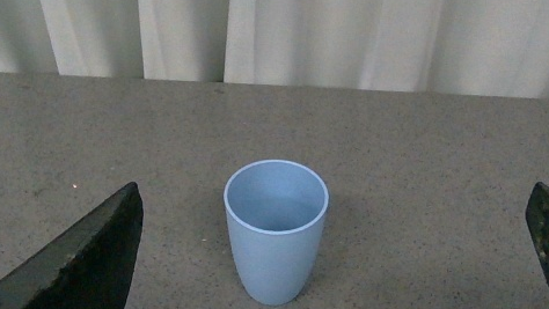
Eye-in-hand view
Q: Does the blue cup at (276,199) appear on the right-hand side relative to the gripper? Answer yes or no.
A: no
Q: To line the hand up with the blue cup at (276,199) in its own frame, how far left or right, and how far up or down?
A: 0.7 in to the left and 7.8 in down
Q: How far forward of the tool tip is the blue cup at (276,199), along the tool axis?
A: 8.8 in
